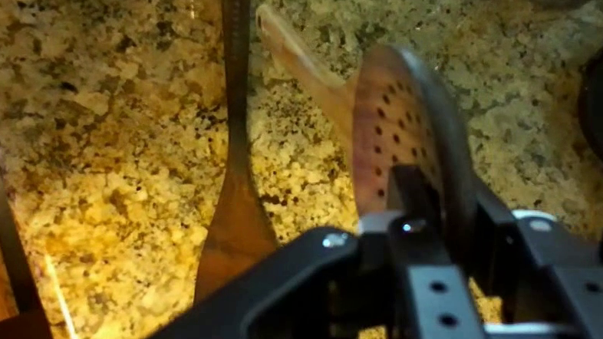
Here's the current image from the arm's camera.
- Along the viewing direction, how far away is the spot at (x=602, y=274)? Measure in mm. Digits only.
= 99
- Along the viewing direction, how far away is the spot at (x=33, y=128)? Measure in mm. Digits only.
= 439
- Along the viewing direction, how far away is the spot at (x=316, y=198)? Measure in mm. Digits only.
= 462
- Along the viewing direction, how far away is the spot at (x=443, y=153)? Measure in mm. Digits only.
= 139
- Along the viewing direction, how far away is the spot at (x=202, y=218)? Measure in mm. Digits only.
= 447
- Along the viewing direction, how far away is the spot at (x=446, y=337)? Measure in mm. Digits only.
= 83
